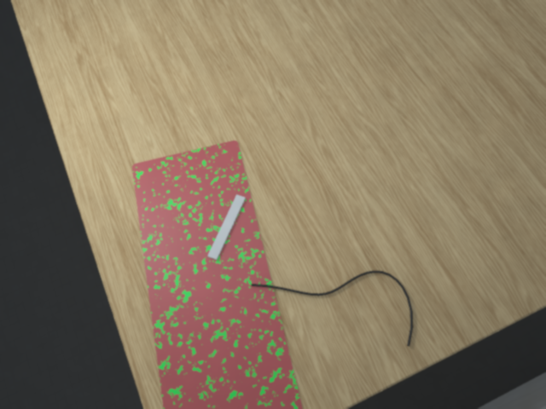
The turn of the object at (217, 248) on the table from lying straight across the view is 68 deg.
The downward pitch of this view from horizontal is 64 deg.
